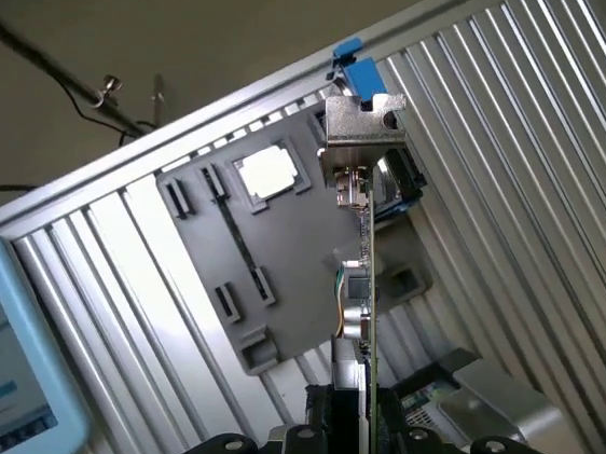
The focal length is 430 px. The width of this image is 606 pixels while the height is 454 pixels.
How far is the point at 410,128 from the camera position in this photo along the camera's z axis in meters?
0.441

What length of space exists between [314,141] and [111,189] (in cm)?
20.8

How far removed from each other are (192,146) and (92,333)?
21.0 centimetres

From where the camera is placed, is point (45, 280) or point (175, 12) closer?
point (45, 280)

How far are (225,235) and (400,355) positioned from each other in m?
0.213

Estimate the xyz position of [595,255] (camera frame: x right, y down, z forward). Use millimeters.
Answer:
(311, 30, 435)

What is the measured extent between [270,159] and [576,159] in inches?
12.77

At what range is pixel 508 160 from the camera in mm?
440

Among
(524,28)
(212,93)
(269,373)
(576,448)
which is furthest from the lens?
(212,93)

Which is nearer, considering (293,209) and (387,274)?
(387,274)

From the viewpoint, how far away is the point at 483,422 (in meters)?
0.294

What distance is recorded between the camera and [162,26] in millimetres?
1312

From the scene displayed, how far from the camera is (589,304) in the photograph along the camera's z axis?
1.413ft

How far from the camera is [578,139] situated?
0.443m

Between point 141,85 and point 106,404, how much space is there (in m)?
1.096

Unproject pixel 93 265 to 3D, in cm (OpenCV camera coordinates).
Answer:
(-20.7, 3.9, 42.4)

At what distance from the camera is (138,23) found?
1314 millimetres

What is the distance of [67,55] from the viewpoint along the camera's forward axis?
1.306 metres

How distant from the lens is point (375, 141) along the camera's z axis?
0.125m

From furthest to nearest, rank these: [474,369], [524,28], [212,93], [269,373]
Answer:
[212,93]
[524,28]
[269,373]
[474,369]

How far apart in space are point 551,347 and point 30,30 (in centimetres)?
157.4

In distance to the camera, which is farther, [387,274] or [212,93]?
[212,93]

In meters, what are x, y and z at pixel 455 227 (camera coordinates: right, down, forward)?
(0.158, 0.000, 0.434)
